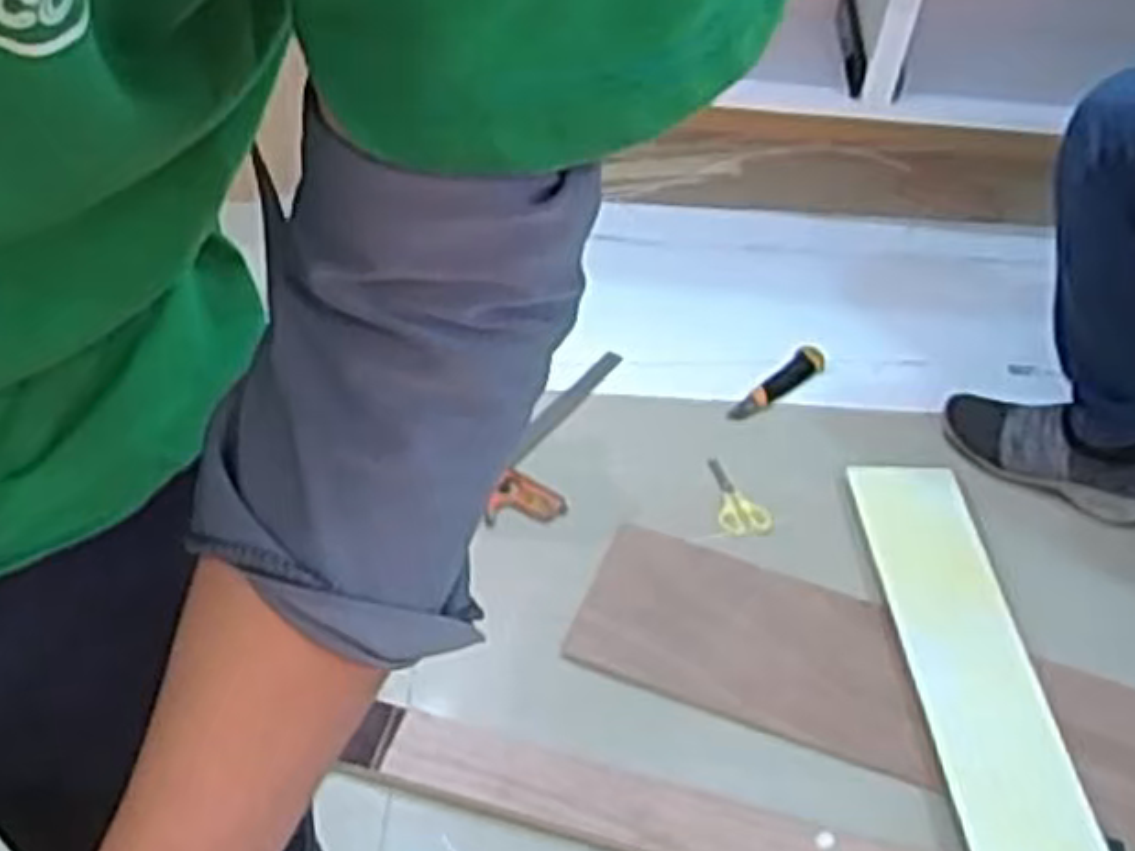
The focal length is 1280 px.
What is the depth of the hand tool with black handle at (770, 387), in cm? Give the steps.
Endpoints: (738, 421), (820, 349)
Physical size ≈ 14.1 cm
Size in pixels = √((820 - 738)² + (421 - 349)²) = 109 px
Distance from the camera = focal length × physical size / size in pixels = 1280 × 14.1 / 109 = 165.6 cm
